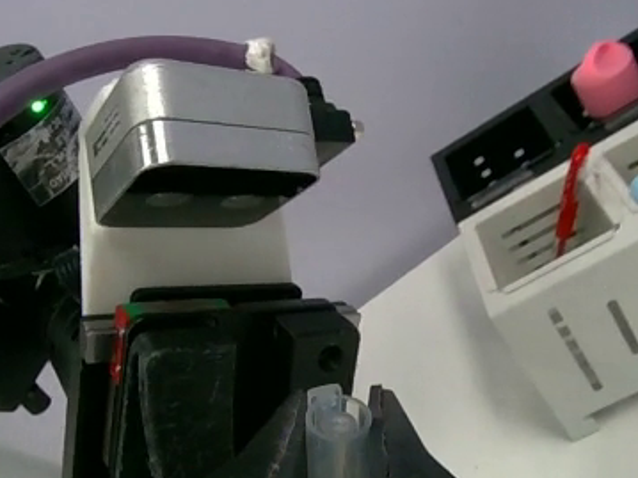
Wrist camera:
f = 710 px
**Using depth, how far is the spot at x=489, y=270 from the spot at x=59, y=427, in inches?**
20.7

**Please compute the straight-line distance between the spot at x=102, y=448 and the spot at x=379, y=413. I need it in inches.**
3.7

**How far away does the spot at x=59, y=427 sit from the point where this was shot, in inches?**
29.2

**How much more depth does the spot at x=423, y=327 have than the spot at x=327, y=146, in inches?**
17.9

**Tell me the distance from the camera to the spot at x=379, y=413. I need it in inches.**
4.9

